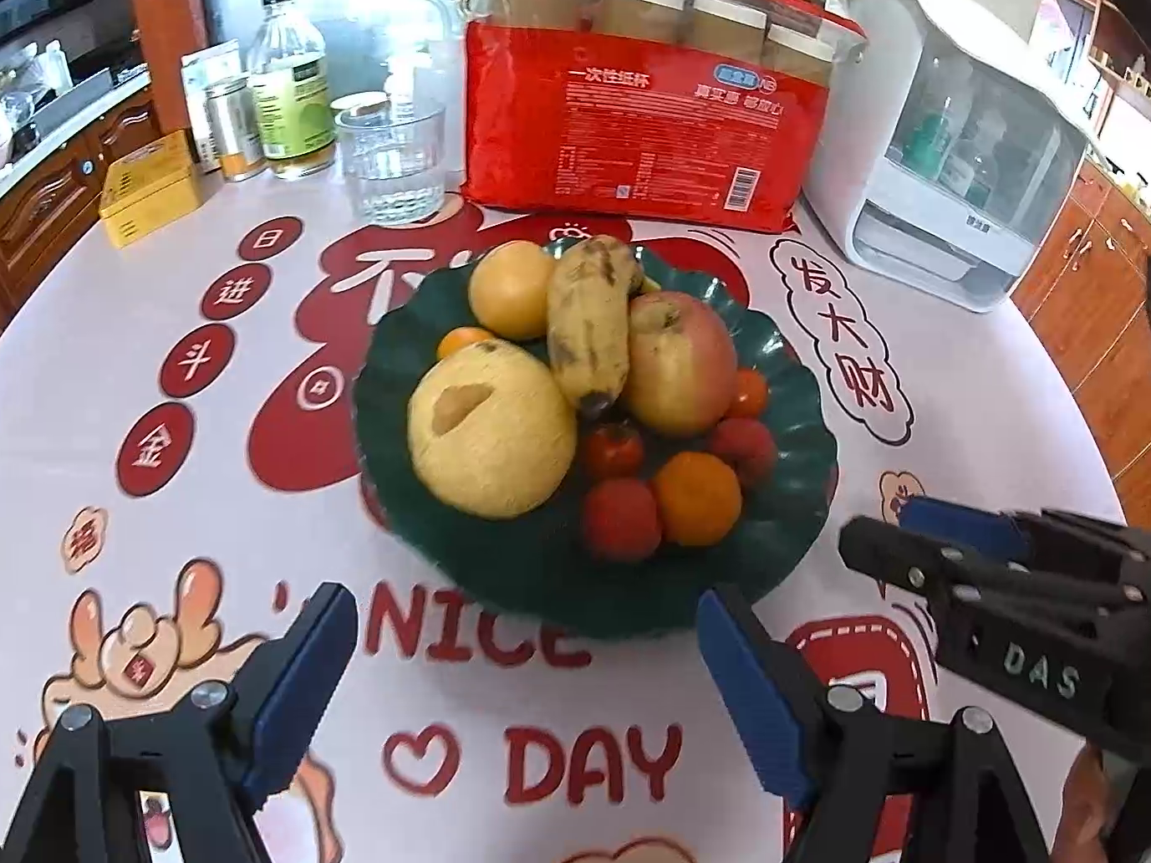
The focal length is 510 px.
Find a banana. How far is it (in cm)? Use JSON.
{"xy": [596, 276], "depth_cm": 20.4}
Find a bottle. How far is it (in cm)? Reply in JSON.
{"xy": [289, 84], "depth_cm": 32.5}
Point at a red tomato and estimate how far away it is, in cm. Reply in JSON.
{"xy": [614, 450], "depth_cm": 21.1}
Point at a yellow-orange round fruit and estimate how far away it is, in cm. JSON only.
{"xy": [684, 359], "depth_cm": 20.4}
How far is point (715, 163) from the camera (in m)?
0.32
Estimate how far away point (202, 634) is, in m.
0.18
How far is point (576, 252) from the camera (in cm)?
22.1
